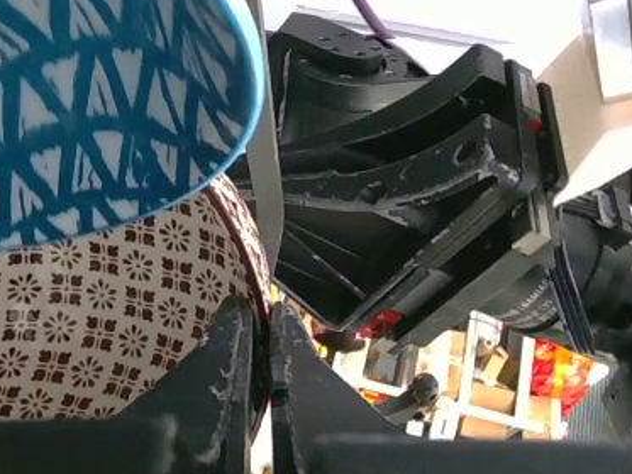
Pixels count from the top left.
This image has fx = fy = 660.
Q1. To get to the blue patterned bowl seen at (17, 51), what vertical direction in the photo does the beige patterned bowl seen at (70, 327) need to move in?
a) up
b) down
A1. a

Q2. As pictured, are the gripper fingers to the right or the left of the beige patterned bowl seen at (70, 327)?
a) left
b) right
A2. b

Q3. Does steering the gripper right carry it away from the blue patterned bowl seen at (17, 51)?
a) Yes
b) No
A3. a

